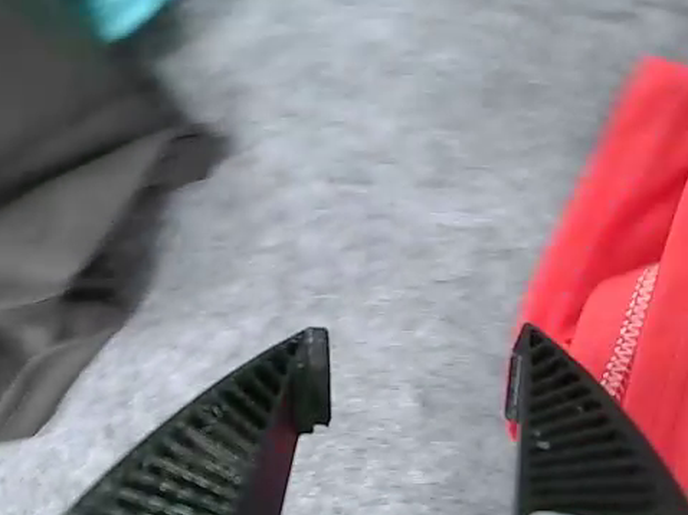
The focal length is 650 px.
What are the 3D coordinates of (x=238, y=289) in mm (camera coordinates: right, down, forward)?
(-33, 10, 206)

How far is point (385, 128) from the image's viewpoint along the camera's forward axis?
0.624 feet

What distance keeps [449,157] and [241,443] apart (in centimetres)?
11.9

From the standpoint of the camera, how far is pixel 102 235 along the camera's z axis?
0.150 m

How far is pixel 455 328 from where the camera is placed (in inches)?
8.19

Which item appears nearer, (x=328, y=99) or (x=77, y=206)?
(x=77, y=206)

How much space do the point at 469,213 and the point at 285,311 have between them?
2.56 inches

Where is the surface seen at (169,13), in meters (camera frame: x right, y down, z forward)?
(-0.049, -0.068, 0.183)

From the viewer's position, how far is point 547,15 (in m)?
0.180

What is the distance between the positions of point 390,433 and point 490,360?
0.136 feet

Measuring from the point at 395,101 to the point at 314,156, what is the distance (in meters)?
0.028

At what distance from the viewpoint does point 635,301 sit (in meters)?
0.191

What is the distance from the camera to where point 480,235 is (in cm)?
19.9

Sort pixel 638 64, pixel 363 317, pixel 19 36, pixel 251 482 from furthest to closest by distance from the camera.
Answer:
pixel 363 317, pixel 638 64, pixel 19 36, pixel 251 482

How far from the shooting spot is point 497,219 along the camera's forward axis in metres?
0.197

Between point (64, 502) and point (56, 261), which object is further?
point (64, 502)

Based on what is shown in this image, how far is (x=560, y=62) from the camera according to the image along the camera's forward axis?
0.183 m

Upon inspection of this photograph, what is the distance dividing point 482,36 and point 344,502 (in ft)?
0.518

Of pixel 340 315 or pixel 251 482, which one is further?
pixel 340 315

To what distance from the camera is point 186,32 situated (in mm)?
184

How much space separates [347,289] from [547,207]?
6.6 cm

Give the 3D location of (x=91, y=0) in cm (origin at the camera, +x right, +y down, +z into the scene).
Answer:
(-6.8, -6.9, 17.6)

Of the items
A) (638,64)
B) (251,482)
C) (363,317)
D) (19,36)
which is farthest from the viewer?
(363,317)
